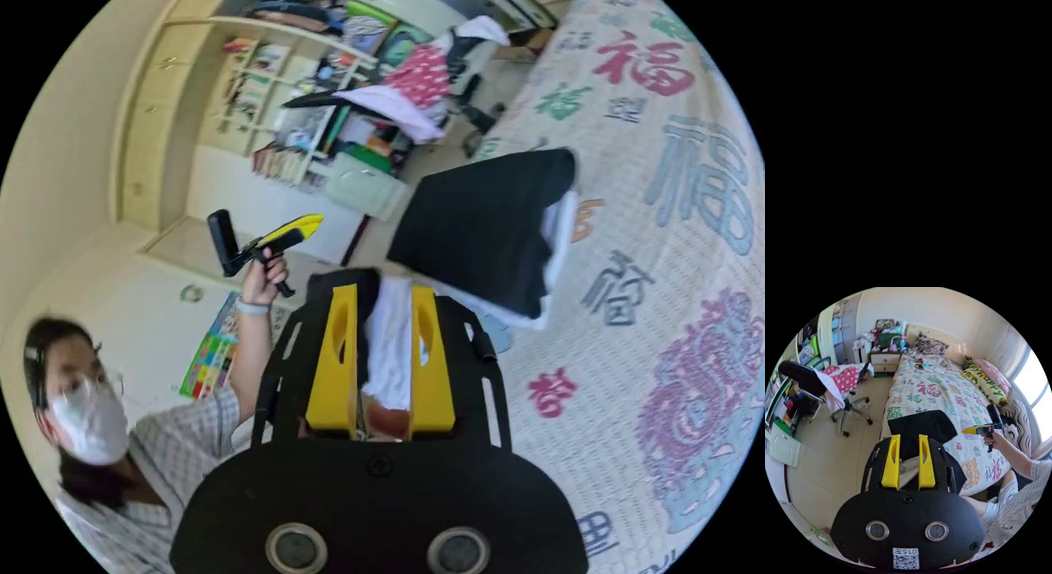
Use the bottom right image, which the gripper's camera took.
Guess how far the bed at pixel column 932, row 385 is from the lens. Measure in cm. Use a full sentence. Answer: The range from the camera to the bed at pixel column 932, row 385 is 70.8 centimetres.
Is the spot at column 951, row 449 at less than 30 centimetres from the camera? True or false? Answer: False
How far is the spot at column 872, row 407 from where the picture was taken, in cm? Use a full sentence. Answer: Seen from the camera, the spot at column 872, row 407 lies at a depth of 109.2 centimetres.
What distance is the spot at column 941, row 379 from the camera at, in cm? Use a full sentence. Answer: The depth of the spot at column 941, row 379 is 80.7 centimetres.
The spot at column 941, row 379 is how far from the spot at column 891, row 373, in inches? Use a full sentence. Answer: Measured in 3D, the distance from the spot at column 891, row 373 to the spot at column 941, row 379 is 42.0 inches.
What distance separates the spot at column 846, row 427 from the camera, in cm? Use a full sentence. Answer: The distance between the lens and the spot at column 846, row 427 is 90.2 centimetres.
